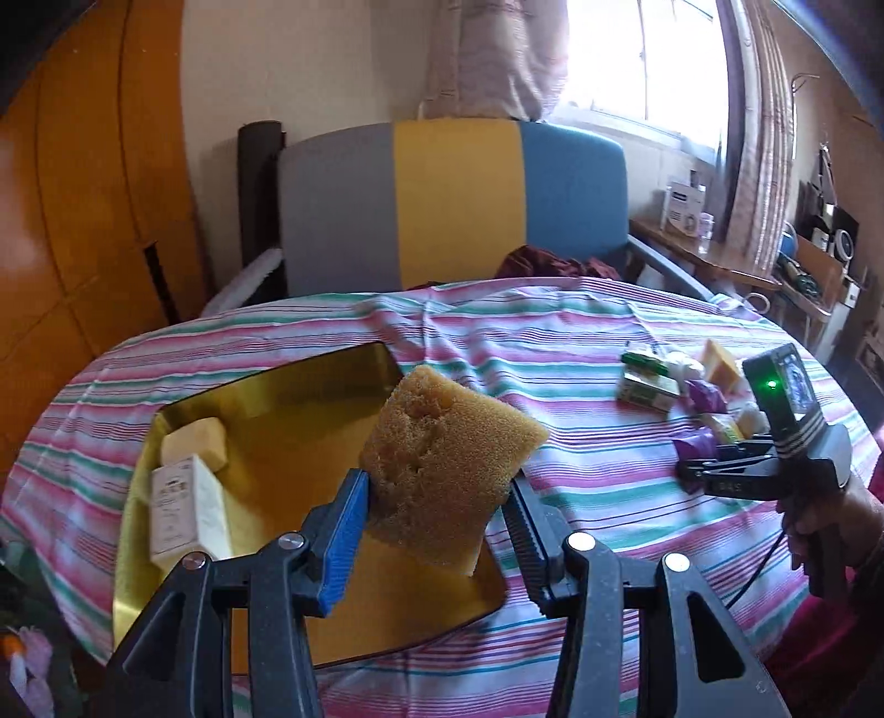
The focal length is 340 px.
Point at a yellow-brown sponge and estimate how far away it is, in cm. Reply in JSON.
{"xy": [445, 462], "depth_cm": 10.6}
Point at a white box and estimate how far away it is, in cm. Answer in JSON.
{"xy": [185, 511], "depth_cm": 19.0}
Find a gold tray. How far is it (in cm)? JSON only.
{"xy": [310, 420], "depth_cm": 33.2}
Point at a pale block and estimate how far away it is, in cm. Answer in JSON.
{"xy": [196, 445], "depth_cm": 26.5}
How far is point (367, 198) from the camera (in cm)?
86.8
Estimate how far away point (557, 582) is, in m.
0.064
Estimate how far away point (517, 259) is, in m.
0.718
